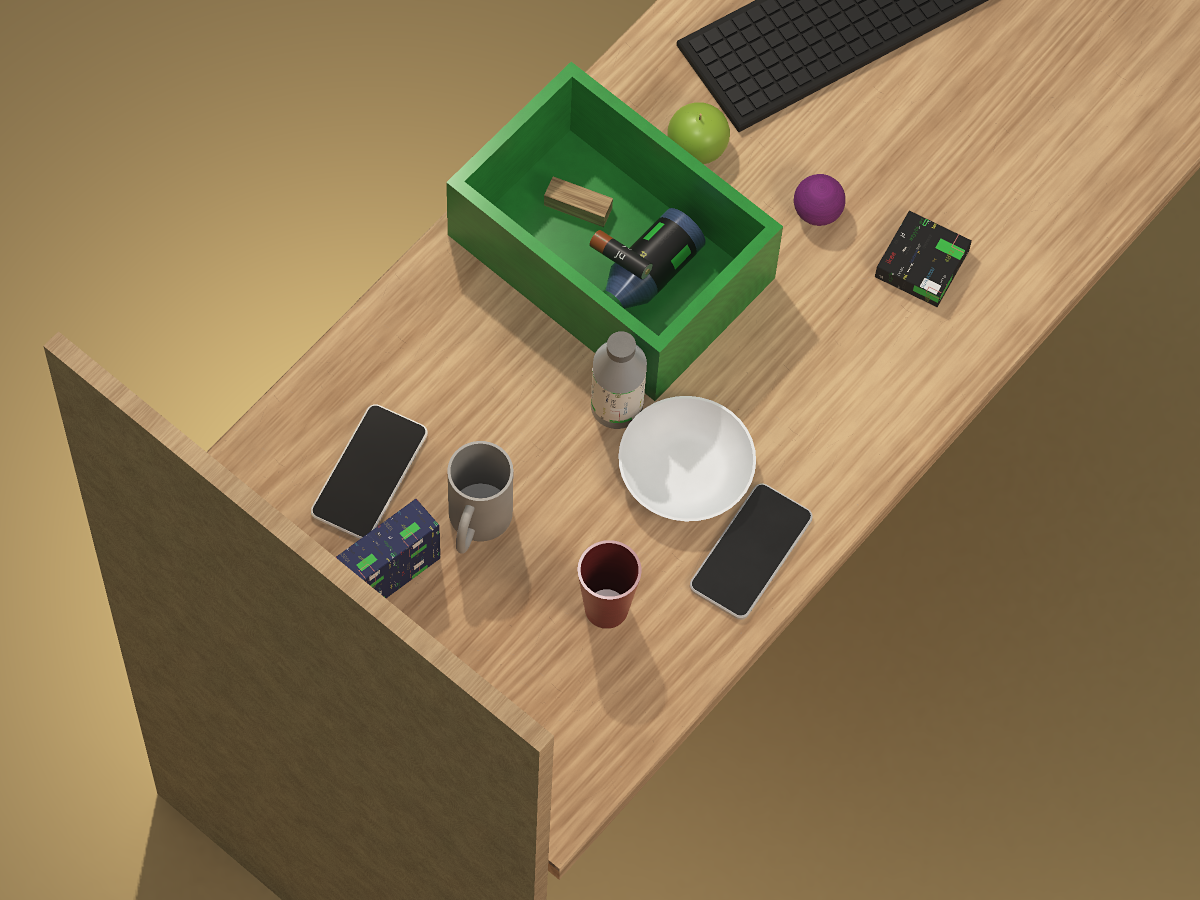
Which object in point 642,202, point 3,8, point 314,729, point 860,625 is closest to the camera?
point 314,729

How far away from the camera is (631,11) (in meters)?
5.01

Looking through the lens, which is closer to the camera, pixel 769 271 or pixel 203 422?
pixel 769 271

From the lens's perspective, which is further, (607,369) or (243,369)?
(243,369)

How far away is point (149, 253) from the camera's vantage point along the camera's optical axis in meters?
4.83

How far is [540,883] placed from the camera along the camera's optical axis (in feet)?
11.78

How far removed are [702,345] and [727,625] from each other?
1.038ft

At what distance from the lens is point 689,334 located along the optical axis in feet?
12.60

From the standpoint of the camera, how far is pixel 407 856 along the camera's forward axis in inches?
151.62

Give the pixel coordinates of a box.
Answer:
(923, 258)

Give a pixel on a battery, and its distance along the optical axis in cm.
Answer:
(621, 254), 388.8 cm

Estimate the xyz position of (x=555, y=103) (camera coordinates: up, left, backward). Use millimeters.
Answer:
(375, 48, -3939)

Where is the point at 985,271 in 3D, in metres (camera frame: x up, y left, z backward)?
(0.195, -0.421, -3.978)

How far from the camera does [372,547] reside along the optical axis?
12.222 ft

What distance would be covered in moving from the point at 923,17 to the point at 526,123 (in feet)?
1.63

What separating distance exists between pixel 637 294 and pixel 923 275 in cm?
31.3

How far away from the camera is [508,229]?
3847 mm

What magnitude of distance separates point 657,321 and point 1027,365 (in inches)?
39.35

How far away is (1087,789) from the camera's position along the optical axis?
4560mm
